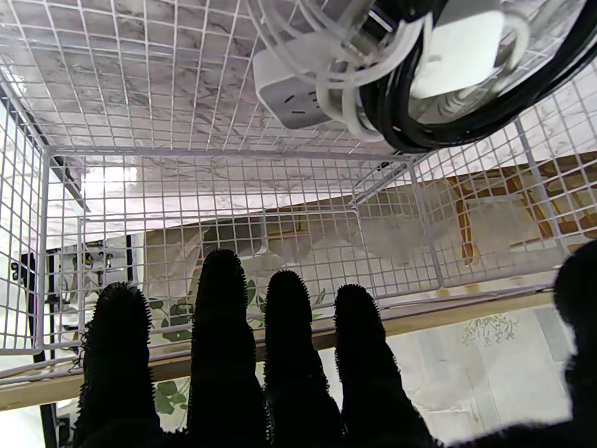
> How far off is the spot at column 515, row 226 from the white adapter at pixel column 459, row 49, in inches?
27.0 in.
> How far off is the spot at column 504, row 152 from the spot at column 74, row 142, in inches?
19.4 in.
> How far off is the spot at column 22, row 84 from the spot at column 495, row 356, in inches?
29.4 in.
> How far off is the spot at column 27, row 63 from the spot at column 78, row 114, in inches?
2.1 in.
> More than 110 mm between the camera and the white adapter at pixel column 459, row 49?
Yes.
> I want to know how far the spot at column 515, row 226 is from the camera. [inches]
27.9 in.
